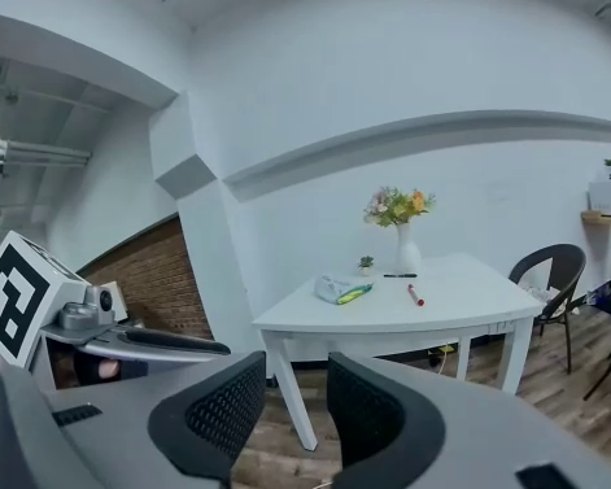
Tell me the distance from the camera to the surface at [353, 429].
[a] 7.0 cm
[b] 4.5 cm

a

What's the distance to the surface at [143, 196] from the camera position?
[a] 495.5 cm
[b] 965.2 cm
[c] 254.4 cm
[d] 130.6 cm

d

What depth does the camera see the surface at [353, 330] at?
[a] 44.4 cm
[b] 27.5 cm
[c] 17.0 cm
[d] 10.5 cm

a

Which object has the greater depth, the surface at [190, 195] or the surface at [165, 305]?
[a] the surface at [190, 195]
[b] the surface at [165, 305]

b

camera to the surface at [252, 99] distance pls
[a] 54.8 cm
[b] 100.4 cm
[c] 29.9 cm

b

For this image, determine the depth of the surface at [424, 190].
[a] 48.4 cm
[b] 100.6 cm
[c] 209.2 cm

b

